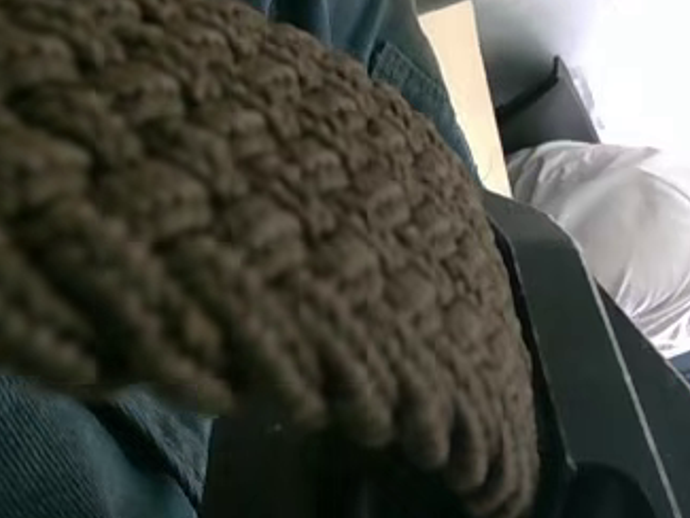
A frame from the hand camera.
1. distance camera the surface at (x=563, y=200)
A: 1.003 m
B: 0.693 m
A
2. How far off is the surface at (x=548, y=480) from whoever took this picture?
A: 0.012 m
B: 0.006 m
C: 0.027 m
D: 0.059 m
D
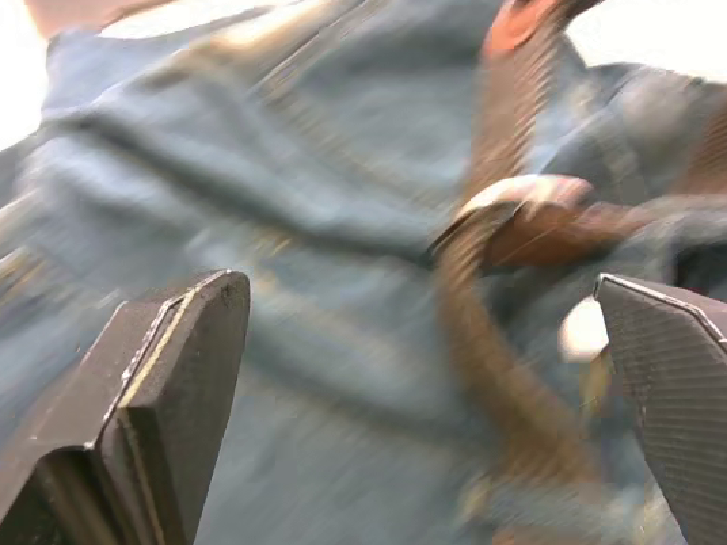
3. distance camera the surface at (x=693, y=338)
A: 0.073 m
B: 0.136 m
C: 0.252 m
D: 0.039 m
A
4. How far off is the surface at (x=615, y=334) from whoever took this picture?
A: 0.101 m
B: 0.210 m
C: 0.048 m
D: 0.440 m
A
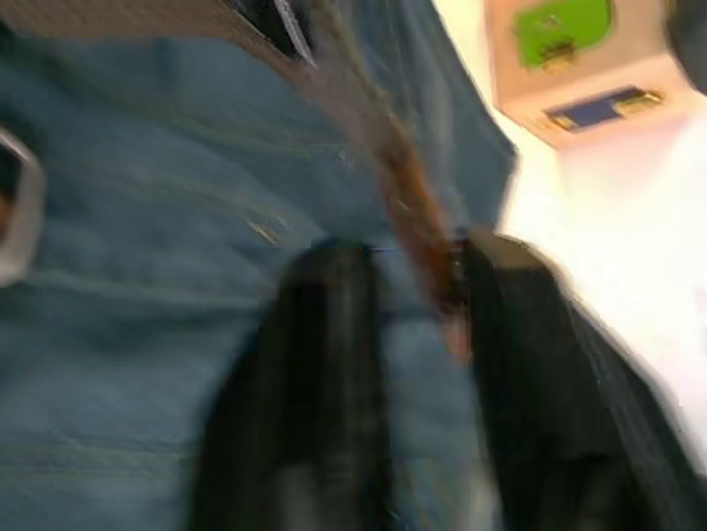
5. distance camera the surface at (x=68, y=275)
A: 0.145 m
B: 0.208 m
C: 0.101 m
B
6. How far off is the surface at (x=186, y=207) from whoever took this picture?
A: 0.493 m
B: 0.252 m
B
